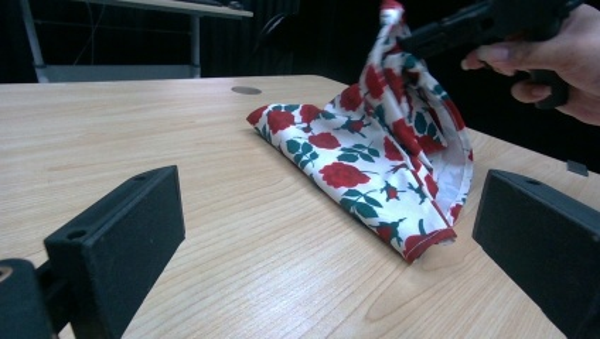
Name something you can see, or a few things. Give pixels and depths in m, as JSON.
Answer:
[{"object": "cloth", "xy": [354, 150], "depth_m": 0.284}]

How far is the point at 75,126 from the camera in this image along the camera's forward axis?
0.298 m

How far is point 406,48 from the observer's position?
27.0cm

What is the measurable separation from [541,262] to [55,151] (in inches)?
12.52

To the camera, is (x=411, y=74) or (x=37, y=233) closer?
(x=37, y=233)

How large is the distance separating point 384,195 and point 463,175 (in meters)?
0.091

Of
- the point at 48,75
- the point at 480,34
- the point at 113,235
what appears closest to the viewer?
the point at 113,235

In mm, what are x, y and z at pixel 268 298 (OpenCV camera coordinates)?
(-16, 65, 155)

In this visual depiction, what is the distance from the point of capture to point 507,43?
0.239 meters

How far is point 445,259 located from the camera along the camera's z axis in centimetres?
20.0

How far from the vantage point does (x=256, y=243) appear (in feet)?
0.621

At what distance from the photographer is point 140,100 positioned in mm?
389

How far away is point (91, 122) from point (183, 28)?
6.183 ft

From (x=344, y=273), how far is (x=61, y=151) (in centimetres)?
24.8

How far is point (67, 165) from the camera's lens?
0.235 meters

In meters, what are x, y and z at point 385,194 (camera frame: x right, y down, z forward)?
(0.063, 0.018, 0.227)

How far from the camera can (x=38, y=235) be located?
0.171 meters

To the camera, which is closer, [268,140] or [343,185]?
[343,185]
